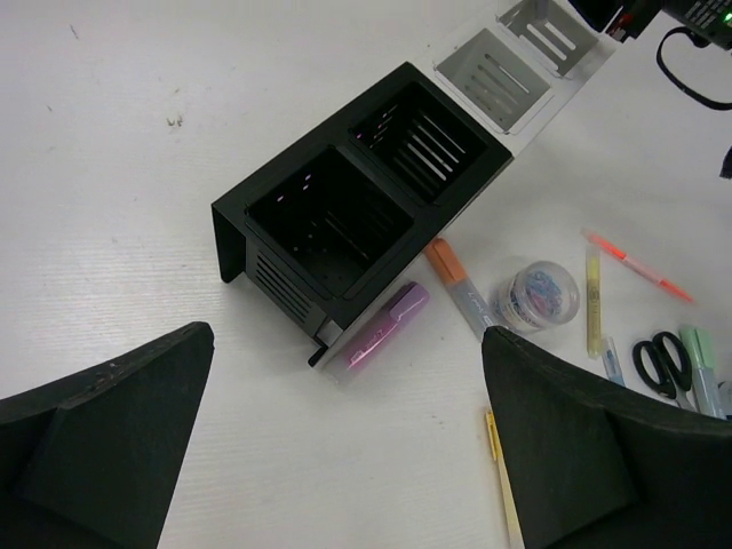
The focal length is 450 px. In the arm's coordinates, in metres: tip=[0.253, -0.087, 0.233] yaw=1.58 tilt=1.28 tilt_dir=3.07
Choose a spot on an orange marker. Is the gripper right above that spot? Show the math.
Orange marker: pixel (593, 237)
Spot straight below the gripper: (282, 406)
Offset right in the image: about 0.321 m
Offset up in the image: about 0.186 m
Image right, in the arm's axes = (cos(yaw), sin(yaw)) = (cos(1.58), sin(1.58)) = (-0.009, 1.000)
Image up, in the arm's axes = (-sin(yaw), cos(yaw)) = (-1.000, -0.009)
Move = offset right * image right + offset up * image up = 0.321 * (-0.009, 1.000) + 0.186 * (-1.000, -0.009) = (-0.189, 0.319) m
Target = tip + move = (0.253, -0.087) + (-0.189, 0.319) = (0.064, 0.232) m
Length of the move = sqrt((-0.189)^2 + 0.319^2) = 0.371 m
Lined up (within 0.02 m)? 0.371 >= 0.02, so no
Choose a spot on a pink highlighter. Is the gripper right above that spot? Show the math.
Pink highlighter: pixel (410, 300)
Spot straight below the gripper: (282, 406)
Offset right in the image: about 0.103 m
Offset up in the image: about 0.092 m
Image right, in the arm's axes = (cos(yaw), sin(yaw)) = (cos(1.58), sin(1.58)) = (-0.009, 1.000)
Image up, in the arm's axes = (-sin(yaw), cos(yaw)) = (-1.000, -0.009)
Move = offset right * image right + offset up * image up = 0.103 * (-0.009, 1.000) + 0.092 * (-1.000, -0.009) = (-0.093, 0.102) m
Target = tip + move = (0.253, -0.087) + (-0.093, 0.102) = (0.160, 0.015) m
Length of the move = sqrt((-0.093)^2 + 0.102^2) = 0.138 m
Lined up (within 0.02 m)? 0.138 >= 0.02, so no
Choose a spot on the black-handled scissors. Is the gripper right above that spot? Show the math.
Black-handled scissors: pixel (671, 386)
Spot straight below the gripper: (282, 406)
Offset right in the image: about 0.376 m
Offset up in the image: about 0.028 m
Image right, in the arm's axes = (cos(yaw), sin(yaw)) = (cos(1.58), sin(1.58)) = (-0.009, 1.000)
Image up, in the arm's axes = (-sin(yaw), cos(yaw)) = (-1.000, -0.009)
Move = offset right * image right + offset up * image up = 0.376 * (-0.009, 1.000) + 0.028 * (-1.000, -0.009) = (-0.031, 0.376) m
Target = tip + move = (0.253, -0.087) + (-0.031, 0.376) = (0.222, 0.289) m
Length of the move = sqrt((-0.031)^2 + 0.376^2) = 0.377 m
Lined up (within 0.02 m)? 0.377 >= 0.02, so no
